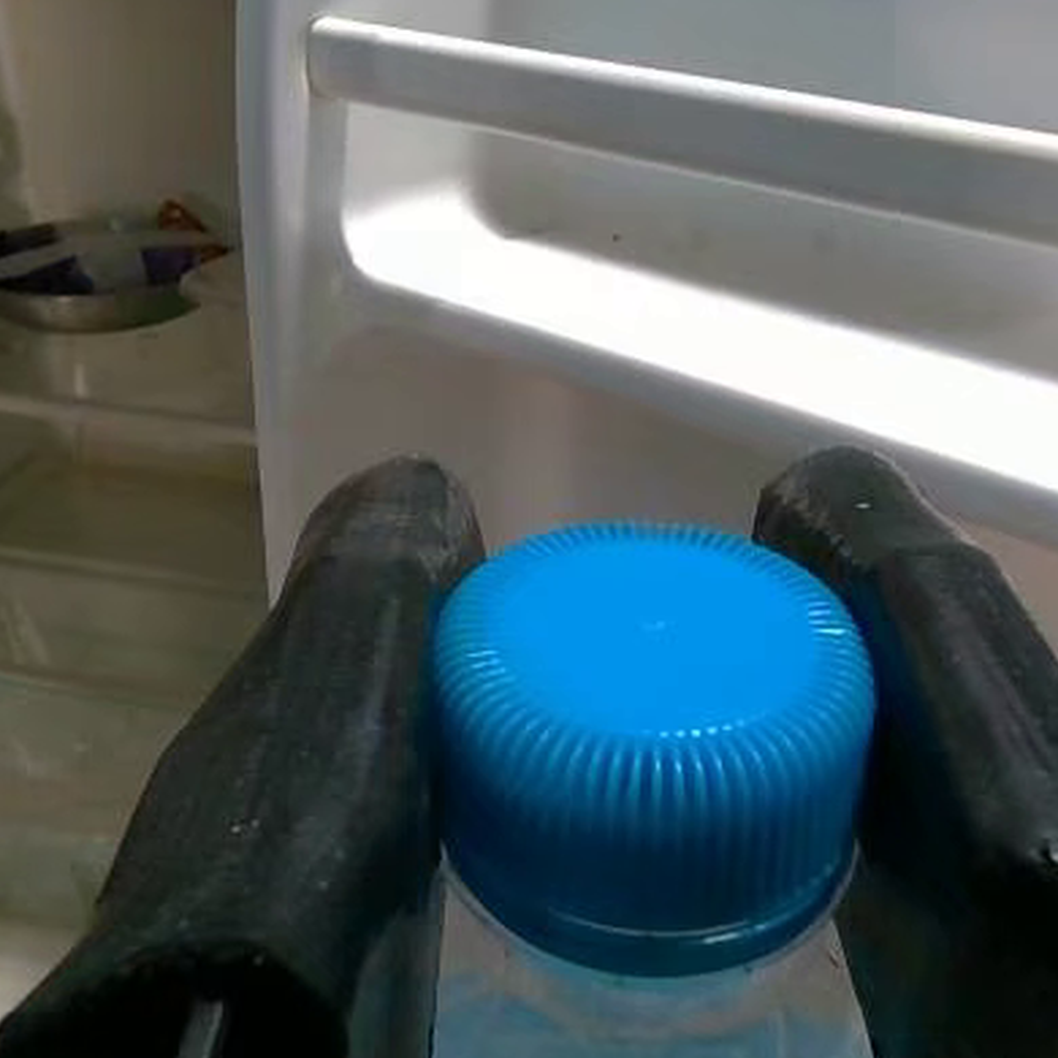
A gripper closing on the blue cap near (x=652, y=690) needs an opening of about one inch.
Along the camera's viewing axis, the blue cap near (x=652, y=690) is three inches out.
